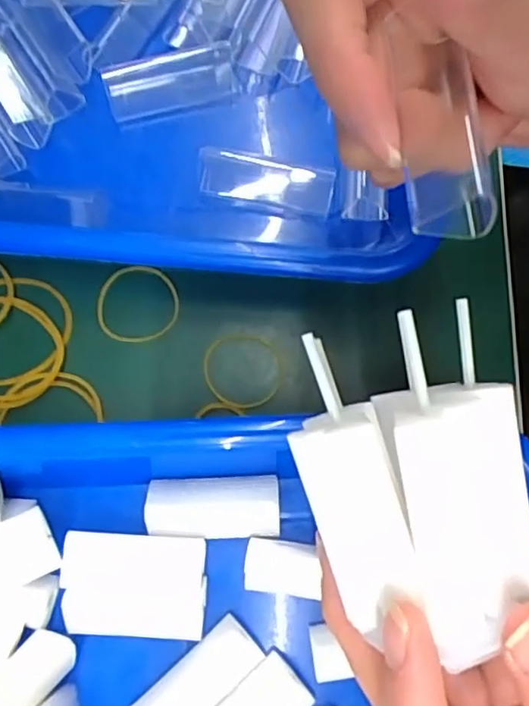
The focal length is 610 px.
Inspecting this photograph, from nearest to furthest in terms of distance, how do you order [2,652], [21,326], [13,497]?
[2,652] → [13,497] → [21,326]

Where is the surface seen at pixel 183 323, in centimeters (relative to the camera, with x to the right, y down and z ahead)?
(-3.3, -1.2, 24.4)

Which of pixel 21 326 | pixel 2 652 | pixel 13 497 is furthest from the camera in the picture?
pixel 21 326

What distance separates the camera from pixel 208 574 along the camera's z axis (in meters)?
0.21

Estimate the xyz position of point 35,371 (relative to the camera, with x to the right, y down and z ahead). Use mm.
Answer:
(-89, 7, 236)

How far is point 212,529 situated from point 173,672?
4.7 cm

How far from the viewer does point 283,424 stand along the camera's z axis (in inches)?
7.84

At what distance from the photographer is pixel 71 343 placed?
24.1cm

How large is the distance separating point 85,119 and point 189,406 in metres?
0.13

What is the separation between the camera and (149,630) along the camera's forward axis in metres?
0.20

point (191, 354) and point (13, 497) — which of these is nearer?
point (13, 497)

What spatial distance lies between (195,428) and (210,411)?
0.110ft

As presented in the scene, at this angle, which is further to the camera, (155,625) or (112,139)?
(112,139)

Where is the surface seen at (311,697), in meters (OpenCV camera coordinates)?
(0.015, 0.112, 0.196)

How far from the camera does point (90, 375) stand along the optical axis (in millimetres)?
237

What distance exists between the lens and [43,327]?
0.24 metres

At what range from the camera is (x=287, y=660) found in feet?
0.66

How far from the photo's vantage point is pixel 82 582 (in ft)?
0.65

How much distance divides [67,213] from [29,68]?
0.07 metres

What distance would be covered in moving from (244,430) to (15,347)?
10.3 cm

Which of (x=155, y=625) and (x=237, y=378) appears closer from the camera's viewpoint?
(x=155, y=625)

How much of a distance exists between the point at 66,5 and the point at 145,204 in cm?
8.4

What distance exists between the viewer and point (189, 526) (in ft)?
0.67
